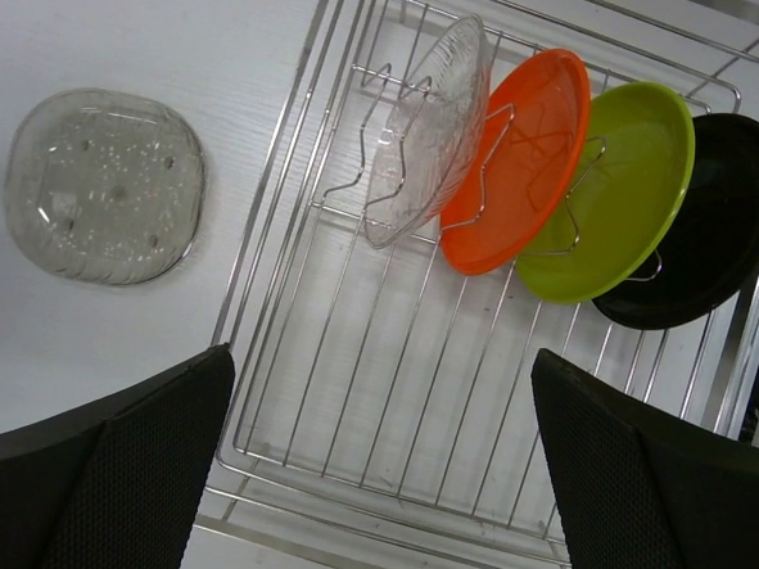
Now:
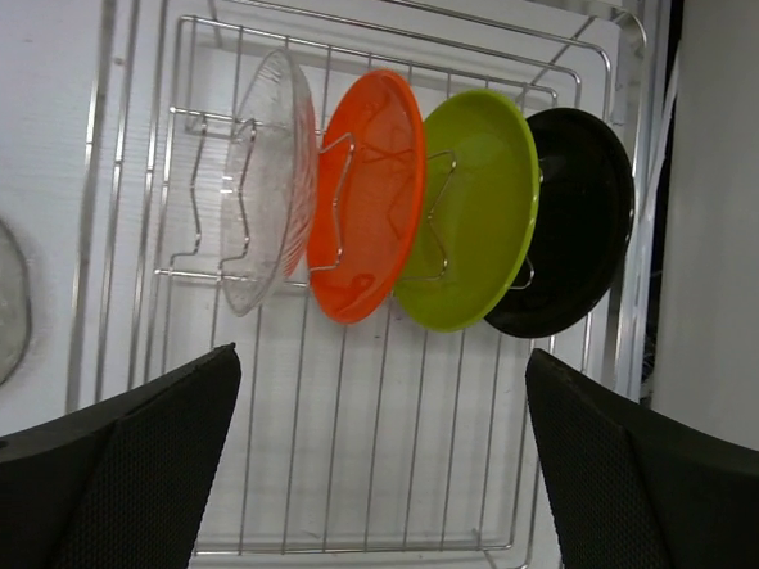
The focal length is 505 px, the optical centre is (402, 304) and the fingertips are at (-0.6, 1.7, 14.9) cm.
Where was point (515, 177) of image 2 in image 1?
[664, 170]
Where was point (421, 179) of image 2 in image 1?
[577, 152]
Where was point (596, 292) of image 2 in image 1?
[720, 295]
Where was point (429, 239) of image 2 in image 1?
[562, 216]
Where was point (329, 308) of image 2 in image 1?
[455, 261]
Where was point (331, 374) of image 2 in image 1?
[438, 336]
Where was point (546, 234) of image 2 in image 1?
[677, 237]
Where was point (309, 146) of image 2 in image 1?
[478, 106]
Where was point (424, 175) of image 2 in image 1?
[580, 150]
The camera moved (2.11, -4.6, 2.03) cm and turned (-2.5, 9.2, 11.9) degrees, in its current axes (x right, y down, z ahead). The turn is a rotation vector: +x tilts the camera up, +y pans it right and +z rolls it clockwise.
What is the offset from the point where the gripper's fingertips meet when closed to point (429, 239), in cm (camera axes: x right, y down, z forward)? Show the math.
In image 1: (562, 216)
Lens distortion: small
With the camera's turn undone = (562, 216) rotated by (2.5, -9.2, -11.9) degrees = (455, 174)
Disparity in y = 174 − 239 = -65 px
Pixels from centre = 174 − 304 = -130 px
Depth = (focal length × move down − pixels from centre × move ahead) ÷ disparity = (505 × (-4.6) − (-130) × 2.03) ÷ (-65) = (-2323 − (-263.9)) ÷ (-65) = -2059.1 ÷ (-65) = 31.7 cm
Right of the camera = (x − centre x) × depth ÷ focal length = (429 − 402) × 31.7 ÷ 505 = 1.7 cm
Down from the camera = (y − centre y) × depth ÷ focal length = (239 − 304) × 31.7 ÷ 505 = -4.1 cm
From the fingertips = (right, down, depth) − fingertips = (1.7, -4.1, 31.7) − (-0.6, 1.7, 14.9) = (2.3, -5.8, 16.8) cm
Would the fingertips close on that exact spot? no
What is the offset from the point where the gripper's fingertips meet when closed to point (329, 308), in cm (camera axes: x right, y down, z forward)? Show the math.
In image 1: (455, 261)
Lens distortion: small
With the camera's turn undone = (455, 261) rotated by (2.5, -9.2, -11.9) degrees = (362, 237)
Disparity in y = 237 − 308 = -71 px
Pixels from centre = 237 − 304 = -67 px
Depth = (focal length × move down − pixels from centre × move ahead) ÷ disparity = (505 × (-4.6) − (-67) × 2.03) ÷ (-71) = (-2323 − (-136.01)) ÷ (-71) = -2186.99 ÷ (-71) = 30.8 cm
Right of the camera = (x − centre x) × depth ÷ focal length = (329 − 402) × 30.8 ÷ 505 = -4.5 cm
Down from the camera = (y − centre y) × depth ÷ focal length = (308 − 304) × 30.8 ÷ 505 = 0.2 cm
From the fingertips = (right, down, depth) − fingertips = (-4.5, 0.2, 30.8) − (-0.6, 1.7, 14.9) = (-3.9, -1.5, 15.9) cm
Would the fingertips close on that exact spot? no
